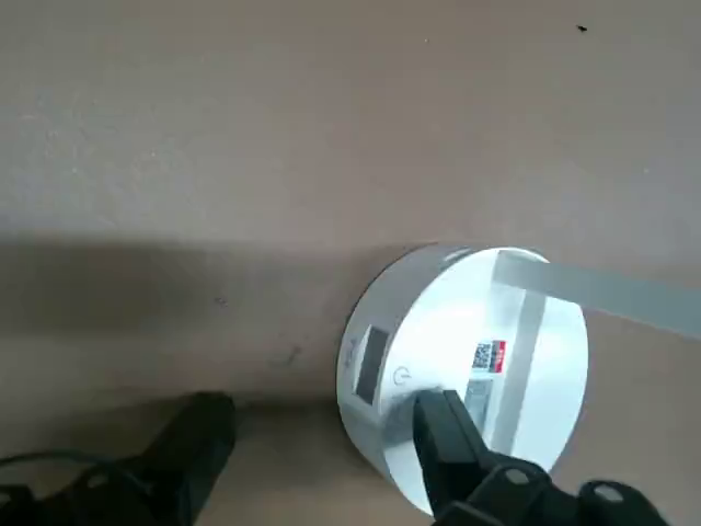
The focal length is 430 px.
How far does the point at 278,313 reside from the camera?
0.554 feet

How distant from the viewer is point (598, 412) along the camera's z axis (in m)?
0.269

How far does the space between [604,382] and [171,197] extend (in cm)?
27.3

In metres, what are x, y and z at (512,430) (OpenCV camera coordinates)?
(0.070, 0.072, 0.186)

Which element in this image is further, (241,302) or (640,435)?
(640,435)

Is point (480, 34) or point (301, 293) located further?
point (480, 34)

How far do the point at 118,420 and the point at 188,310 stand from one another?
0.044 meters

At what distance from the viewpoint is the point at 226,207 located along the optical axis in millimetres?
156

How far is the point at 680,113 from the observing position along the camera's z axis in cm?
28.3

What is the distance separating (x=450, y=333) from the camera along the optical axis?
0.163 m

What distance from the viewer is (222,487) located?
0.164 metres

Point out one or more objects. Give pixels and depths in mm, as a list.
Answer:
- white foldable desk lamp (467,362): 168 mm

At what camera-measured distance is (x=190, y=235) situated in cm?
15.1

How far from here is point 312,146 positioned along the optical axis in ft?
0.555

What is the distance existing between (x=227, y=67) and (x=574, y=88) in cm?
19.0

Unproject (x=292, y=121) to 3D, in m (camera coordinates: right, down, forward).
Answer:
(-0.024, -0.057, 0.165)

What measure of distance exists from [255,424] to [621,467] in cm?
26.2

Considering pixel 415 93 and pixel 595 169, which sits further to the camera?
pixel 595 169
